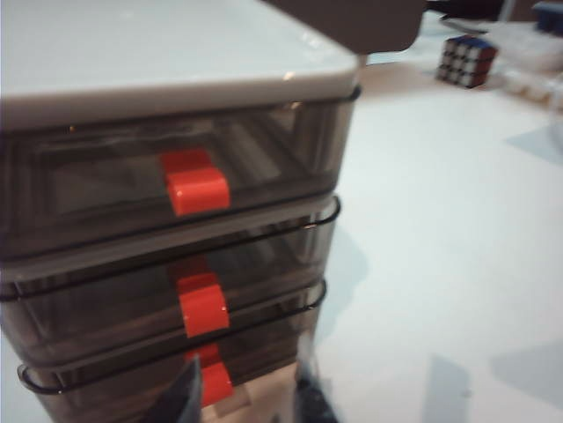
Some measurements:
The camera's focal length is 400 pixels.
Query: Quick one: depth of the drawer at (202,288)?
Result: The drawer at (202,288) sits about 15.4 centimeters away.
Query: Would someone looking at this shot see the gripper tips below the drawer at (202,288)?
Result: Yes.
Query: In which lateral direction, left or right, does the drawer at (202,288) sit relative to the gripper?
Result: Easy: left.
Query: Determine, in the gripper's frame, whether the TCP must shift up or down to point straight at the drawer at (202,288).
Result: You'd move down.
